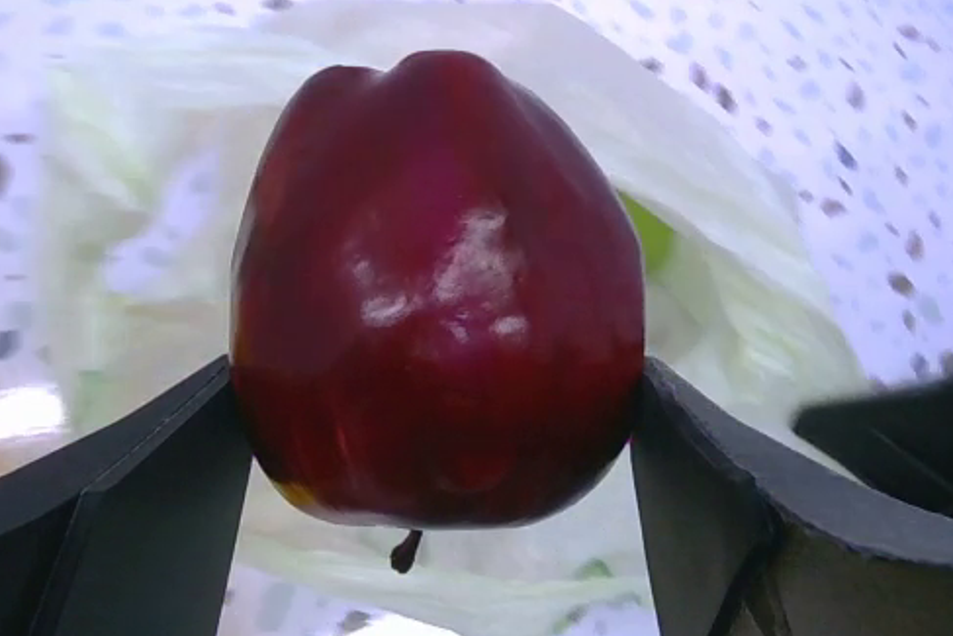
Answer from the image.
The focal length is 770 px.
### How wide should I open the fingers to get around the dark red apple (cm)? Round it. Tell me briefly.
The dark red apple is roughly 7 cm across.

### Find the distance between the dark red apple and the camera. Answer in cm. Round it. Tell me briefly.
From where the picture was taken, the dark red apple is about 11 cm away.

